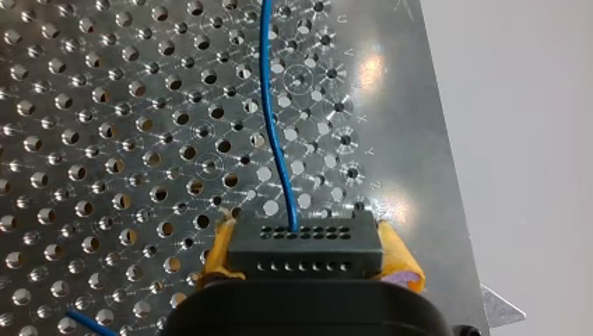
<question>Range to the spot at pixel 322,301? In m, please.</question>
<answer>0.074 m</answer>
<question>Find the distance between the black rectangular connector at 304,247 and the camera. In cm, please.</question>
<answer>10.0 cm</answer>
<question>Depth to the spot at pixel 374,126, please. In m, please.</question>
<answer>0.248 m</answer>
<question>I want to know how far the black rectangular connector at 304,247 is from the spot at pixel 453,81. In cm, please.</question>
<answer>20.4 cm</answer>
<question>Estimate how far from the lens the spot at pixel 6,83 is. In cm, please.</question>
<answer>23.0 cm</answer>
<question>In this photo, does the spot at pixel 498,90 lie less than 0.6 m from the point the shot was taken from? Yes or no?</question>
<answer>yes</answer>
